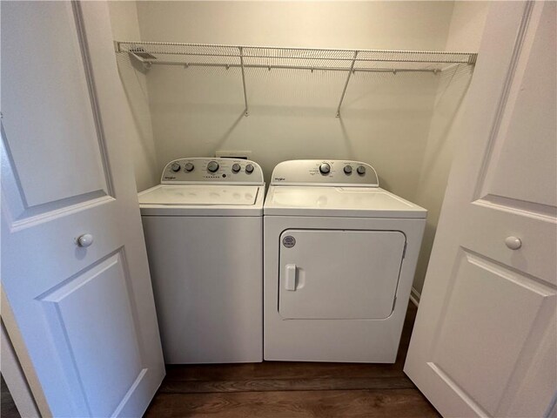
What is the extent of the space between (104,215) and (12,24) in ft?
1.67

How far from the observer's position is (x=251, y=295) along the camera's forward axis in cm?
121

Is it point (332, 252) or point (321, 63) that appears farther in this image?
point (321, 63)

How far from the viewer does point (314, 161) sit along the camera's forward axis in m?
1.65

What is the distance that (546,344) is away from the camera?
0.73m

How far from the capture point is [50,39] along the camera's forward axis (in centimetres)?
58

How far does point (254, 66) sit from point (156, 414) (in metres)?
2.15

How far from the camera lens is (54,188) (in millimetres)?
618

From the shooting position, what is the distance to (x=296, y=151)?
1.83m

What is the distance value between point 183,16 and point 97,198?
146cm

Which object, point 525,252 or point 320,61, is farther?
point 320,61

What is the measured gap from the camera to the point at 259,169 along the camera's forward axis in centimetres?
160

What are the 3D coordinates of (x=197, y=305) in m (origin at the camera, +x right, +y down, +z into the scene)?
(-0.44, 0.52, 1.22)

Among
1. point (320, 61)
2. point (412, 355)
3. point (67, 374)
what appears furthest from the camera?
point (320, 61)

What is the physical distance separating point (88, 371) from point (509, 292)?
1.48 meters

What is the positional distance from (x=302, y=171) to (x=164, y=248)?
3.33 ft

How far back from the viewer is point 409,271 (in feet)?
3.82

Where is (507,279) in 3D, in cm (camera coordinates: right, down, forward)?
(82, 25, 81)

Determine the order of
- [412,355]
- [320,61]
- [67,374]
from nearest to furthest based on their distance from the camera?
[67,374]
[412,355]
[320,61]

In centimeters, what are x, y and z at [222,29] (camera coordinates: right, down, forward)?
(-38, -122, 153)

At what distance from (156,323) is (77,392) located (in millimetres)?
446

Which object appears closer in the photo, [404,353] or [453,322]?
[453,322]

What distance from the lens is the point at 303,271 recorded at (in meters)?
1.15
